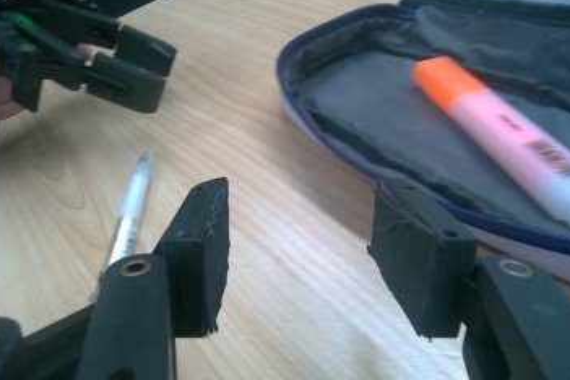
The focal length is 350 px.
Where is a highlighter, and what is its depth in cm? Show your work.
Position in the image: (510, 143)
Opposite edges: (499, 164), (531, 121)
Span in the image = √((531 − 499)² + (164 − 121)²) = 54 px
Real span ≈ 2.6 cm
Depth = focal length × real span / span in the image = 350 × 2.6 / 54 = 16.9 cm
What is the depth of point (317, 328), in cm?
14.1
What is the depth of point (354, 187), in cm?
18.5
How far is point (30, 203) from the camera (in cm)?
22.0
